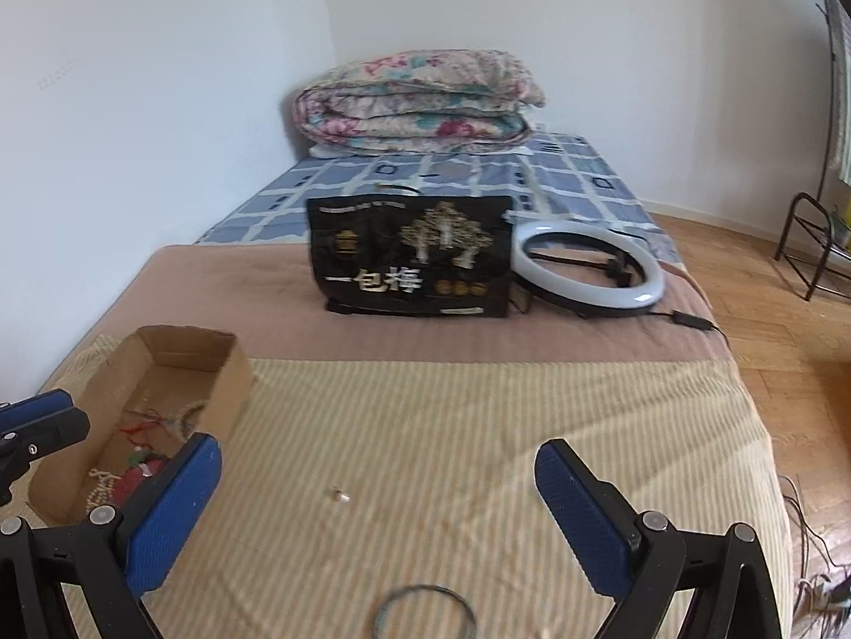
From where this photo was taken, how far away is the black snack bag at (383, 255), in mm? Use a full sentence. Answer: The estimated depth of the black snack bag at (383, 255) from the camera is 423 millimetres.
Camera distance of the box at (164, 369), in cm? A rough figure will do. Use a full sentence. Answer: Looking through the camera, the box at (164, 369) is about 42 centimetres away.
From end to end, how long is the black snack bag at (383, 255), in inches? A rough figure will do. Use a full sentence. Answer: The estimated length of the black snack bag at (383, 255) is 9 inches.
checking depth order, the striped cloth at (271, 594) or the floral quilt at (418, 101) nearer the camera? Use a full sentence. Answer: Of the striped cloth at (271, 594) and the floral quilt at (418, 101), the lower depth value goes to the striped cloth.
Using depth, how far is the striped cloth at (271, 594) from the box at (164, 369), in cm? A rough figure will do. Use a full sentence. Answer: The striped cloth at (271, 594) and the box at (164, 369) are 30 centimetres apart.
